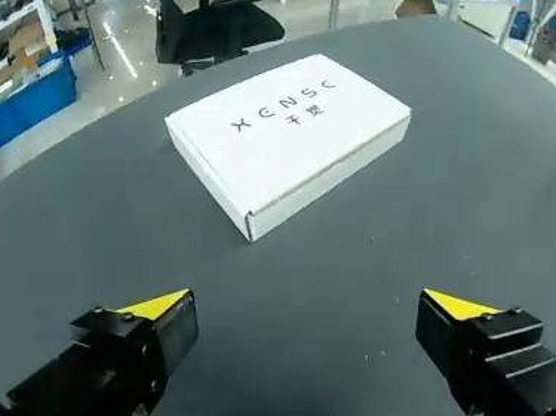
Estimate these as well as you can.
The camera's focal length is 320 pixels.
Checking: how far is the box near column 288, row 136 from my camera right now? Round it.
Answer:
Depth: 11 inches.
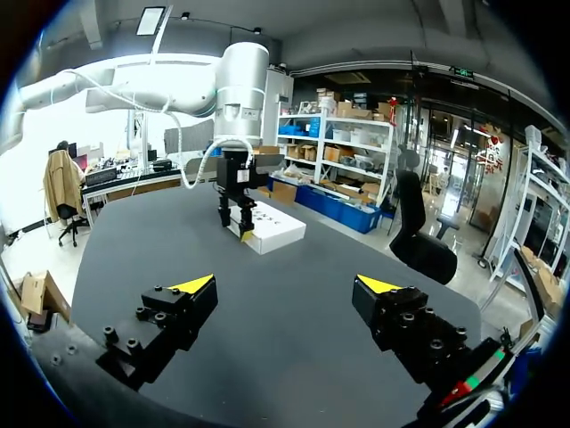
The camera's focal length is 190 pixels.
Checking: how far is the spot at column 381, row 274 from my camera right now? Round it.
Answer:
Depth: 14 inches.
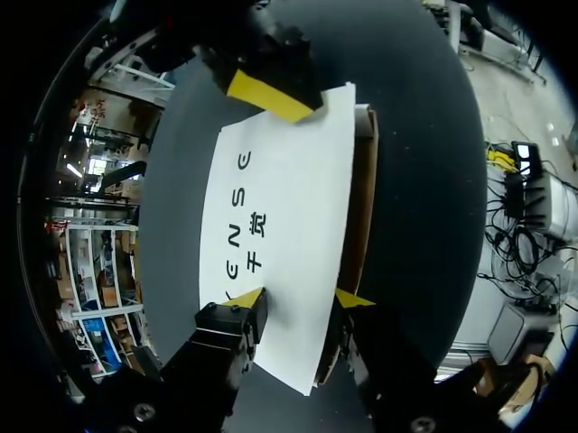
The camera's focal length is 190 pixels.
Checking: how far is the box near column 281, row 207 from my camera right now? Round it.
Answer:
Depth: 4 inches.
